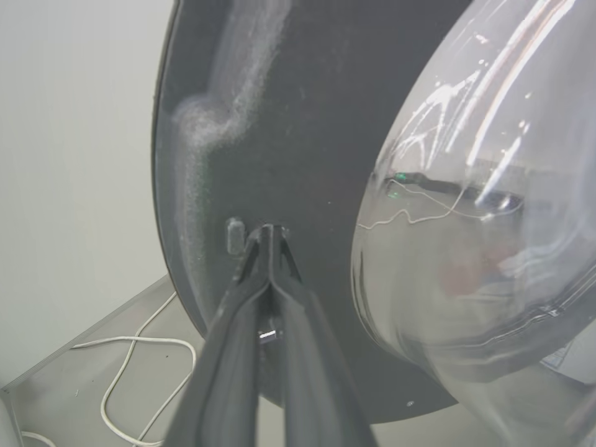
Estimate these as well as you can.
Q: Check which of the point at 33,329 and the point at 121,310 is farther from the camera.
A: point at 121,310
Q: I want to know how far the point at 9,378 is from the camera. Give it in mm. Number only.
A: 667
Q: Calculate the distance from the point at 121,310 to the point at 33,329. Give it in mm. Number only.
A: 196
